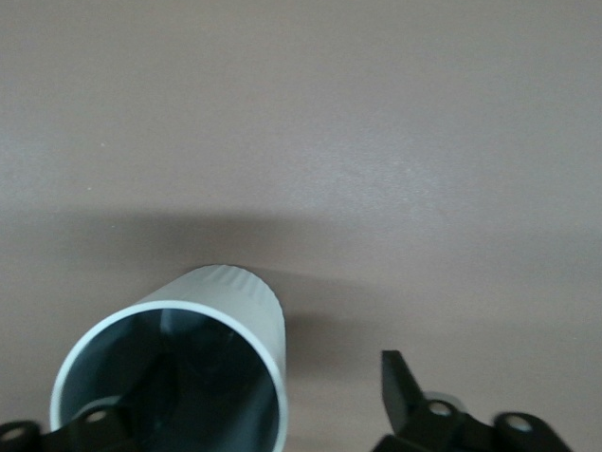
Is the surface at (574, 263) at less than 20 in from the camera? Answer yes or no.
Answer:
Yes
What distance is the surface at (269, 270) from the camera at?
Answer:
Roughly 8.7 in.
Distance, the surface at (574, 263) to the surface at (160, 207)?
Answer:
Around 10.1 in.
